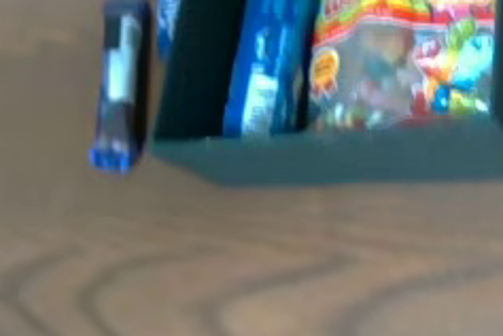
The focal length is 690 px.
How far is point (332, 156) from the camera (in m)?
0.35
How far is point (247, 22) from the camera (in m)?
0.42
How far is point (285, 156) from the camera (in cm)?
36.1
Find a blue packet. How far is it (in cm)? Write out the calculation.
Position in the image: (279, 9)
Edge pixels: (244, 17), (311, 29)
Apparent size = sqrt((311 - 244)^2 + (29 - 17)^2) = 68 px
True size ≈ 4.2 cm
Distance from the camera = focal length * true size / apparent size = 690 * 4.2 / 68 = 42.6 cm
